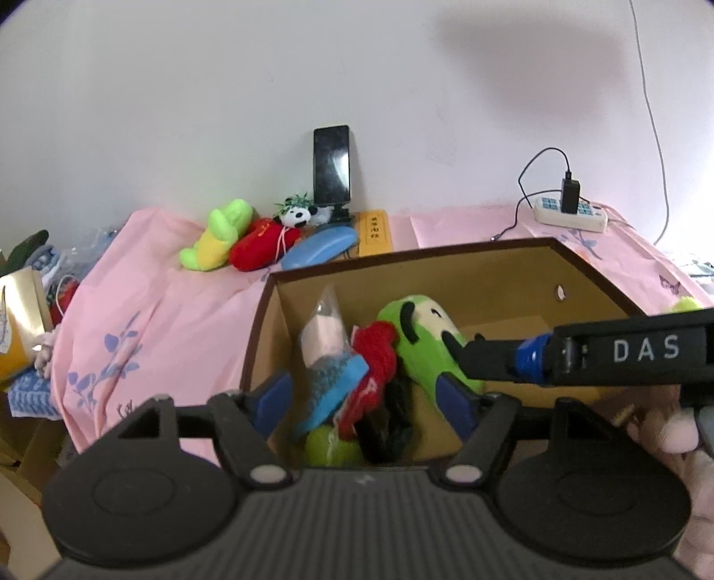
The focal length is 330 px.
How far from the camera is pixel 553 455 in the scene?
0.198 ft

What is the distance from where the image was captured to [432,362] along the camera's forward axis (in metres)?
0.28

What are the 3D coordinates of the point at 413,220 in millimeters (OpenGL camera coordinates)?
(97, 162, -683)

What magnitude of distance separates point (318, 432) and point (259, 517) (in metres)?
0.22

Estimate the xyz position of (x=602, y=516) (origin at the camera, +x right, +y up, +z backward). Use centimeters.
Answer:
(4.3, -4.0, -3.9)

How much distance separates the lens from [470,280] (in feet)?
1.18

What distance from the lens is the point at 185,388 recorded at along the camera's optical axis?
361mm

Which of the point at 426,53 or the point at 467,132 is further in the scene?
the point at 467,132

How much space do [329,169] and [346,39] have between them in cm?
27.9

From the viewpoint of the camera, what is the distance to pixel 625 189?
2.172 feet

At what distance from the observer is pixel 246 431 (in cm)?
7.7

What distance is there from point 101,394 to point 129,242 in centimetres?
37.5

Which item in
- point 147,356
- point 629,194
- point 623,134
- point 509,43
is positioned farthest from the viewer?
point 629,194

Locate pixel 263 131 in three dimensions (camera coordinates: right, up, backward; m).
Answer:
(-0.216, 0.345, -0.609)

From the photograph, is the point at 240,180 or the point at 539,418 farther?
the point at 240,180

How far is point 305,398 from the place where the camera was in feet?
1.04

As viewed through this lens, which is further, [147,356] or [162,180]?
[162,180]

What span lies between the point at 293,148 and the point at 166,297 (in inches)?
15.32

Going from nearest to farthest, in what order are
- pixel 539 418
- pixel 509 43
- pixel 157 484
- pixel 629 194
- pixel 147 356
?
pixel 157 484, pixel 539 418, pixel 147 356, pixel 509 43, pixel 629 194

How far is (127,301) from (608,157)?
3.687 feet

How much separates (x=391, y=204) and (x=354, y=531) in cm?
71.1

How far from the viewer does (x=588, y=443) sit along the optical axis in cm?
6.2

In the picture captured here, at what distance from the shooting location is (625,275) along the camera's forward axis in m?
0.44
